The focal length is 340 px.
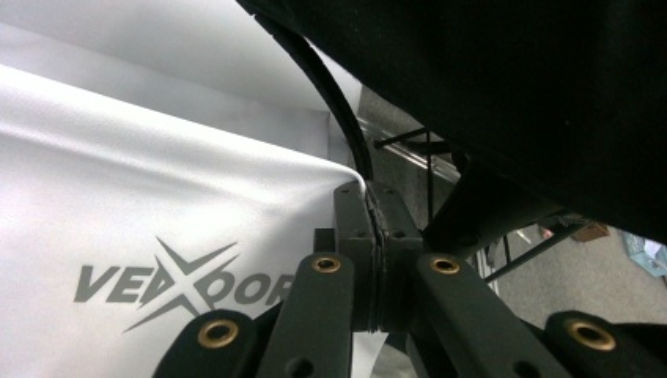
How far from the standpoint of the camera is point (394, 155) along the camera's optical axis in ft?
4.36

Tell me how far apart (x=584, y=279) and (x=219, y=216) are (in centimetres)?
181.5

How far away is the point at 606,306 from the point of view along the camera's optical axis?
4.840 feet

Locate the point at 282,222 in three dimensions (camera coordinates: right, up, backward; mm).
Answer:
(-24, -16, -161)

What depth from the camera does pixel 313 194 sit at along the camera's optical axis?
160mm

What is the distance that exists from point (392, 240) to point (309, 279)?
0.02 metres

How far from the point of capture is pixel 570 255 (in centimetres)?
153.5

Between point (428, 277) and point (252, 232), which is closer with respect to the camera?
point (428, 277)

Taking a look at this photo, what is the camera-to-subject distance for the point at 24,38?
152mm

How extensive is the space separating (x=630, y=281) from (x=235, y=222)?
2.17 m

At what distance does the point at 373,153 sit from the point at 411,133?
0.525 feet

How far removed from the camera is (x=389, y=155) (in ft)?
4.33

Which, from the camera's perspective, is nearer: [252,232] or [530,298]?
[252,232]

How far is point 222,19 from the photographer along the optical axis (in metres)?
0.22

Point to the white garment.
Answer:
(118, 219)

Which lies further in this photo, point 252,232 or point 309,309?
point 252,232

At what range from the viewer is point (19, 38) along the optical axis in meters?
0.15

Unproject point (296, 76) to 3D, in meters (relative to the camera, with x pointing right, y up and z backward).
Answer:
(-0.025, 0.075, -0.227)
